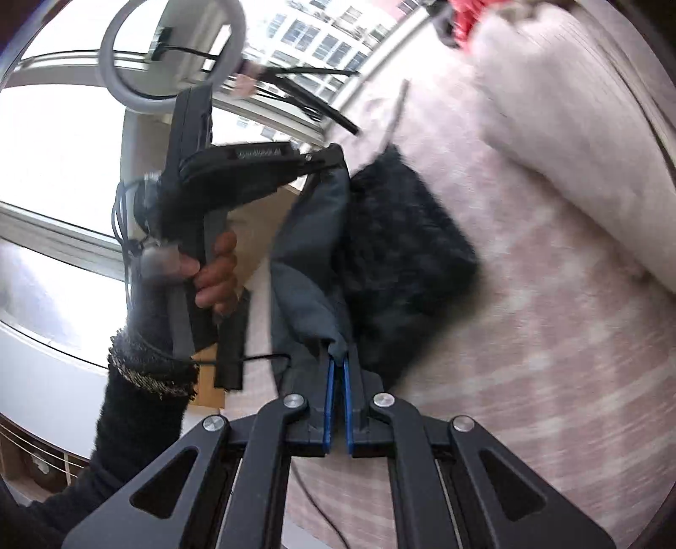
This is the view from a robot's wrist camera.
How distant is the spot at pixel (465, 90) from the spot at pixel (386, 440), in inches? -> approx. 11.2 in
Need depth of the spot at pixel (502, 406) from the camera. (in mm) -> approx. 100 mm
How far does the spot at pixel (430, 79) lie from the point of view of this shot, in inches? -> approx. 9.1 in
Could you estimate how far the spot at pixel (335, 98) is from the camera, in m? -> approx. 0.429 m
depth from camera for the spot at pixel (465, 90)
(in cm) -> approx. 18.1 cm
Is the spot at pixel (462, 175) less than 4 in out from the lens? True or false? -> false
